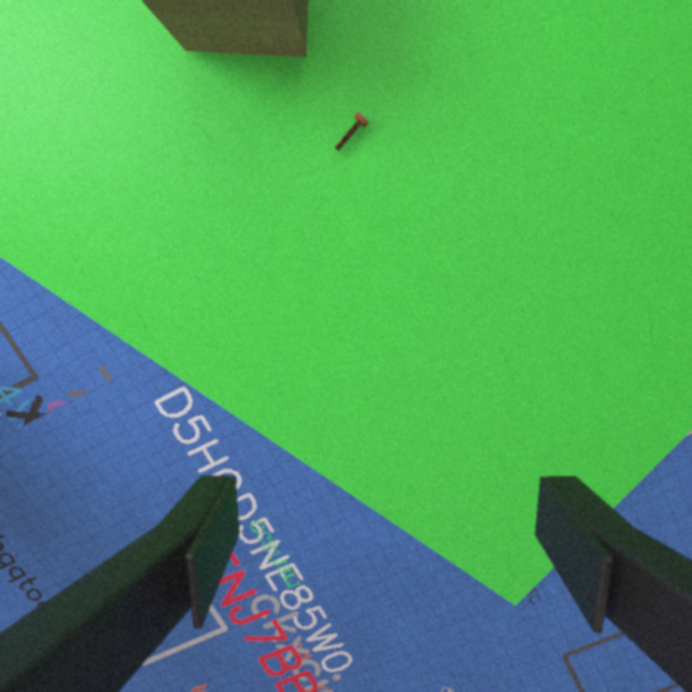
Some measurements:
Query: How far does the surface at 340,389 lie from the point of view of this shot? A rough figure will do.
Result: roughly 24 cm
Query: How far does the surface at 646,465 lie from the point of view of this shot? A rough figure will do.
Result: roughly 25 cm
Query: How far does the surface at 31,572 lie from the point of view of this shot? A rough figure will do.
Result: roughly 27 cm
Query: How far does the bolt at pixel 351,131 lie from the point of view of this shot? A rough figure will do.
Result: roughly 21 cm
Query: How far does the surface at 262,525 lie from the point of view of this shot? A rough figure will do.
Result: roughly 26 cm
